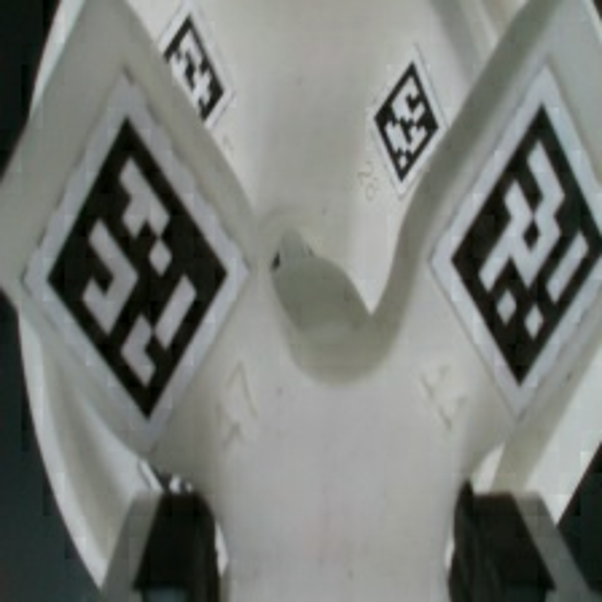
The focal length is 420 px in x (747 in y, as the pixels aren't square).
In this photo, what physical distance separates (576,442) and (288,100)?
14.6cm

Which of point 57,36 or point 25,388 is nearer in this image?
point 57,36

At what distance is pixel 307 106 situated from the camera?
17.2 cm

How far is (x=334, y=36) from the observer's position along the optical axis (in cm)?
17.0

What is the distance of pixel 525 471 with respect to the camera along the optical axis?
0.605 ft

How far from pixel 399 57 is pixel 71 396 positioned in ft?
0.50

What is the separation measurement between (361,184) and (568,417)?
4.08 inches

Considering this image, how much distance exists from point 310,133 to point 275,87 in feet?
0.06

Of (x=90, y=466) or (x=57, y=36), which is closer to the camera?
(x=57, y=36)

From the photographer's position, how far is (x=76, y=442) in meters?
0.17

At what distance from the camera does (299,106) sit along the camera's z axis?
172mm

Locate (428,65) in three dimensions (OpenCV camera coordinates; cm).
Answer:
(5.1, -5.3, 17.5)

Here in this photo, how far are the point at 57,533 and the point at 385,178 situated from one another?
166mm

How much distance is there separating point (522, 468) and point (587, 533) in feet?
0.24

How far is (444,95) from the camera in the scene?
0.584ft

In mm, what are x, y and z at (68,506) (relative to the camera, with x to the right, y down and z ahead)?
(-93, 47, 167)

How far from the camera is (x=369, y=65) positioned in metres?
0.17

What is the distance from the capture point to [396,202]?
0.18 metres

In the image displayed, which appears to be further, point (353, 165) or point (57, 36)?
point (353, 165)

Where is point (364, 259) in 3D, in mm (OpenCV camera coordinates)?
(26, -9, 184)

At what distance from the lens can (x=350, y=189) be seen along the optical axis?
179 mm
